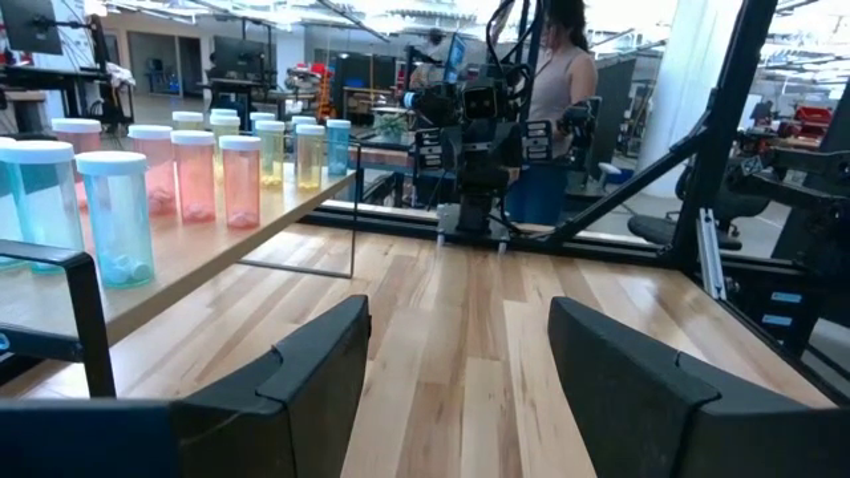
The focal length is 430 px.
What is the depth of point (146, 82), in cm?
436.5
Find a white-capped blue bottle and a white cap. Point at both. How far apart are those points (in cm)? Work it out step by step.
White-capped blue bottle: pixel (113, 170), depth: about 18.5 cm
White cap: pixel (21, 152), depth: about 19.7 cm
Gap in the image plane: about 5.2 cm
Depth gap = 19.7 - 18.5 = 1.2 cm
Total distance = sqrt(gap in the image plane^2 + depth gap^2) = sqrt(5.2^2 + 1.2^2) = 5.3 cm
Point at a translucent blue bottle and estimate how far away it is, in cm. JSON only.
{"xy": [340, 144], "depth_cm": 48.8}
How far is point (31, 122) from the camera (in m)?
3.241
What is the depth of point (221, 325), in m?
0.442
